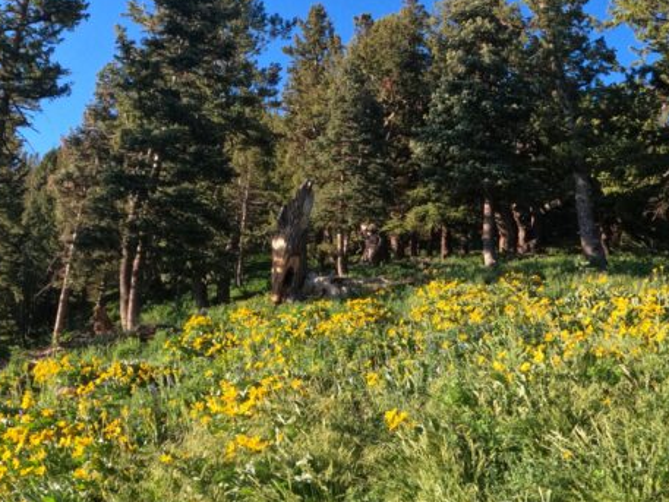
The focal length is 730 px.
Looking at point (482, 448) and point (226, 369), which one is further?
point (226, 369)

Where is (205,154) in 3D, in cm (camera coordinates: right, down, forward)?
(-357, -265, 2136)

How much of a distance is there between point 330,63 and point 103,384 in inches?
1072

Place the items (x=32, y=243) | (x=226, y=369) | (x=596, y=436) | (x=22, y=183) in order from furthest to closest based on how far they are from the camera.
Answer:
(x=32, y=243), (x=22, y=183), (x=226, y=369), (x=596, y=436)

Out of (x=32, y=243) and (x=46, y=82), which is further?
(x=32, y=243)

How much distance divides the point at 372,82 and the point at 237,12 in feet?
22.7

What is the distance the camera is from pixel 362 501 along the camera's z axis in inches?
178

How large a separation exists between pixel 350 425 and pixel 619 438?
2.08 m

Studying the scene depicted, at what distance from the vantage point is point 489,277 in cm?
1736

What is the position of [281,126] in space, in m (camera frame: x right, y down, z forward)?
(-2.38, -5.72, 35.53)

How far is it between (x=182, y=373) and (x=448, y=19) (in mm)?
20178

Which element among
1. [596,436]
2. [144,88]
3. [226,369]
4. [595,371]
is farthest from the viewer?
[144,88]

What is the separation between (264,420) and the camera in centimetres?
590

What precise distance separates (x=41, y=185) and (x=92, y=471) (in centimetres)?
3994

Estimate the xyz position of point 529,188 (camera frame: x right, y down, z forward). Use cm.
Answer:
(642, -201, 2410)

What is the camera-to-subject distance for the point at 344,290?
49.9 feet

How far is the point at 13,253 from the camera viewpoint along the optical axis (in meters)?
26.8

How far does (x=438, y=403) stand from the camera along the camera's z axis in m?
5.83

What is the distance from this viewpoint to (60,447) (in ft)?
19.9

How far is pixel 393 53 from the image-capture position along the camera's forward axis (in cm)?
2973

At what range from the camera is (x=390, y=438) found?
17.8ft

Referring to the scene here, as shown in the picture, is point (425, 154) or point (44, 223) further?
point (44, 223)

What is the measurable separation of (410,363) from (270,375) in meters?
1.45
